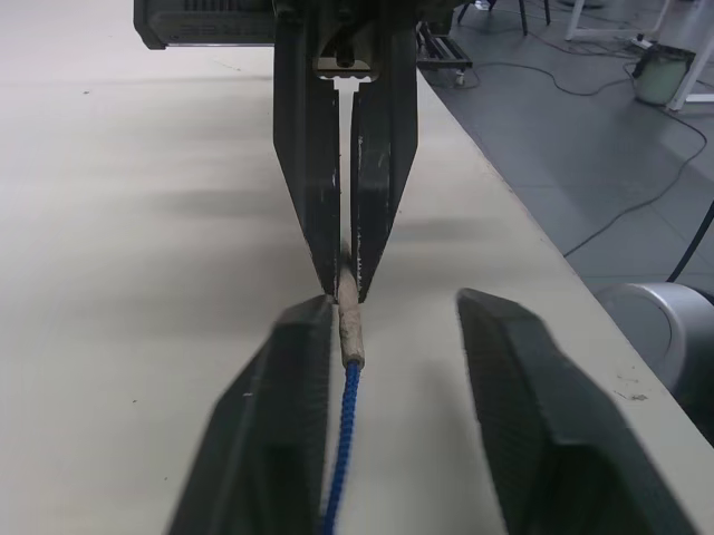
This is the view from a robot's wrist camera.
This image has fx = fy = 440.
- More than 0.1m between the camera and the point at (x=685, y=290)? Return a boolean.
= true
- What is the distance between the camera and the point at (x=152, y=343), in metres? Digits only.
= 0.115
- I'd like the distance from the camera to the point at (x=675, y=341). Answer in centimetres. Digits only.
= 27.7
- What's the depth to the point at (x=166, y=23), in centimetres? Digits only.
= 11.5
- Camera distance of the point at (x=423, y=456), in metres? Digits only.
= 0.089
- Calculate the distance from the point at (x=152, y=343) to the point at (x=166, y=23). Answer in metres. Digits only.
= 0.084
